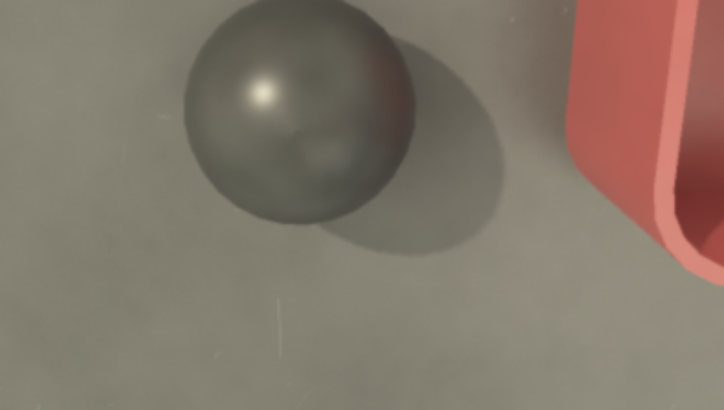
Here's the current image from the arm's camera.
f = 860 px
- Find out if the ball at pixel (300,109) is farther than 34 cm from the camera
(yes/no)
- No.
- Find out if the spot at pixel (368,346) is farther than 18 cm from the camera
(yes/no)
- Yes.
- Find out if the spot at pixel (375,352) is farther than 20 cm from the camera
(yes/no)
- Yes.
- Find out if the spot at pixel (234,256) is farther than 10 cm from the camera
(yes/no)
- Yes.
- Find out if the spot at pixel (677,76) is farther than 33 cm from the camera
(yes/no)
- No.
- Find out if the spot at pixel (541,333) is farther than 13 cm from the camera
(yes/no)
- Yes.
